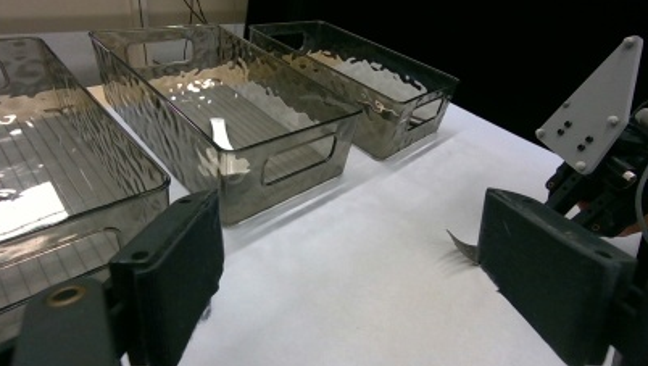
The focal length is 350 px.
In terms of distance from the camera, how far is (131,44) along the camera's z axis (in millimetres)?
398

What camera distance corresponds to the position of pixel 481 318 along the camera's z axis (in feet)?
0.872

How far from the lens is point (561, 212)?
1.030 feet

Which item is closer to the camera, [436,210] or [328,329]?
[328,329]

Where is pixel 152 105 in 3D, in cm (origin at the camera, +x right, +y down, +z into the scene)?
(-14.9, -6.7, 30.3)

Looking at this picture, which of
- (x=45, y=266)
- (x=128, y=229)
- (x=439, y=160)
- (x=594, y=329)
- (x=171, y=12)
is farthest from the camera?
(x=171, y=12)

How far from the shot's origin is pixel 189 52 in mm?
451

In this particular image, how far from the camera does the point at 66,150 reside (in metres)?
0.321

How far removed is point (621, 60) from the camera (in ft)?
0.761

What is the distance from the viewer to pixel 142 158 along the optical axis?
8.94 inches

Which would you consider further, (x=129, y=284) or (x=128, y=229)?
(x=128, y=229)

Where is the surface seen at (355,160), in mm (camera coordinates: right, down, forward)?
(36, -26, 405)

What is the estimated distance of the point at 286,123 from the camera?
0.423 meters

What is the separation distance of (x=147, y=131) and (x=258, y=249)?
0.543ft

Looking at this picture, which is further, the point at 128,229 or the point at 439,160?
the point at 439,160

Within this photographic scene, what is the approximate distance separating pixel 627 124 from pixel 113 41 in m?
0.475

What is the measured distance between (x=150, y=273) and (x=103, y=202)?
0.263m

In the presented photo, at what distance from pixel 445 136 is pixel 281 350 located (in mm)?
385

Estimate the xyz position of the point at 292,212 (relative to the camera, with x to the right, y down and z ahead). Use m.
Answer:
(-0.028, 0.026, 0.318)

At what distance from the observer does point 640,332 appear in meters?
0.057

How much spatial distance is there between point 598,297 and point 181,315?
82 mm

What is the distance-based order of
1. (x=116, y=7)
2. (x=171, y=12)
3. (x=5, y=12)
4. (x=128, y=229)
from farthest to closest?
(x=171, y=12), (x=116, y=7), (x=5, y=12), (x=128, y=229)

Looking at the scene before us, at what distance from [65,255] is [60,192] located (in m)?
0.070
